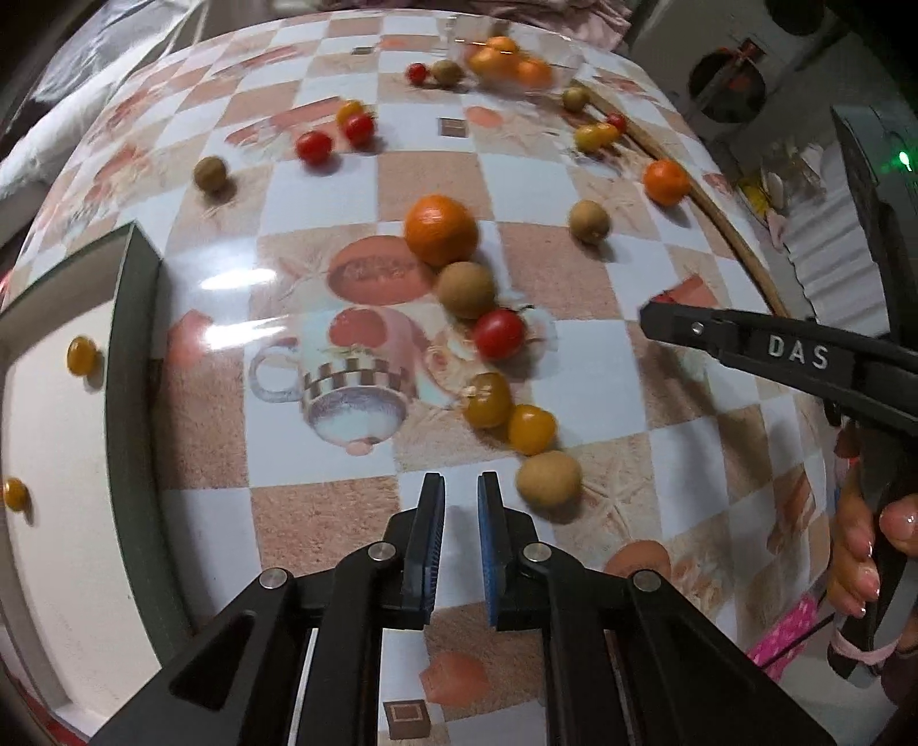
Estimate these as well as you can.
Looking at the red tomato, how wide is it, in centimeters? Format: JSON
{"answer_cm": 2.4}
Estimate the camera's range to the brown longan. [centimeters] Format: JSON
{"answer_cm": 13.7}
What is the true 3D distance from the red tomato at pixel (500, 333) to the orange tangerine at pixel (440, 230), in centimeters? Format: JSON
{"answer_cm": 5.1}
